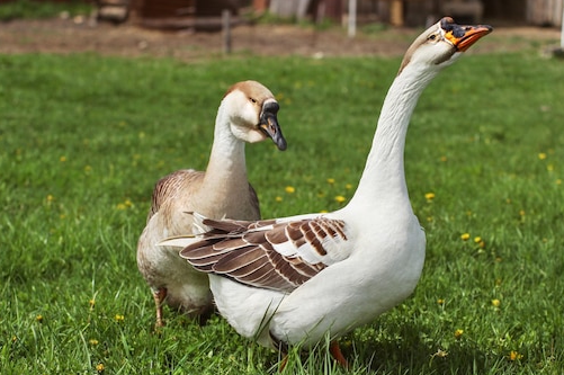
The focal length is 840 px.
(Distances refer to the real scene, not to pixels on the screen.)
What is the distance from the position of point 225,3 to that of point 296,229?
22.2 m

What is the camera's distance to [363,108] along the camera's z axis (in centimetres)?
1297

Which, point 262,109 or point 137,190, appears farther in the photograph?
point 137,190

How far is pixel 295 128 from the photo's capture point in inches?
443

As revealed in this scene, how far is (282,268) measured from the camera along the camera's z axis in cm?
358

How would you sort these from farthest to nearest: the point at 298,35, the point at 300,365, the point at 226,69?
the point at 298,35 → the point at 226,69 → the point at 300,365

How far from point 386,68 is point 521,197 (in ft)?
29.6

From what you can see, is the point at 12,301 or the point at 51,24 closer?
the point at 12,301

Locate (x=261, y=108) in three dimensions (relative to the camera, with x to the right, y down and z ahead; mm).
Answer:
(-91, -355, 3793)

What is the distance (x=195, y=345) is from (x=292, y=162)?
5235 millimetres

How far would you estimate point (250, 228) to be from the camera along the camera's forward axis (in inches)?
151

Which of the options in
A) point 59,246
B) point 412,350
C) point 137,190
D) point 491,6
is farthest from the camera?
point 491,6

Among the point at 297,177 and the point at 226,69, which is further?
the point at 226,69

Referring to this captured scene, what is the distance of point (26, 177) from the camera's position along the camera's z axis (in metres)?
8.03

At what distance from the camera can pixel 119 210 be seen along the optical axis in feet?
22.3

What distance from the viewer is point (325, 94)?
14163mm

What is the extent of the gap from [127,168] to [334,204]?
101 inches

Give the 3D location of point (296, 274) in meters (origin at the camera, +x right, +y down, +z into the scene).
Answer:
(0.06, 0.37, 3.56)

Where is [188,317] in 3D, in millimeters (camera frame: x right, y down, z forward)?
(-510, 706, 4590)

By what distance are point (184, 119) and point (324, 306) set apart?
8719mm

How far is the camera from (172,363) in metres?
3.93

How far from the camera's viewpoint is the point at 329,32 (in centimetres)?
2380

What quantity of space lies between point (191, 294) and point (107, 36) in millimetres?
18696
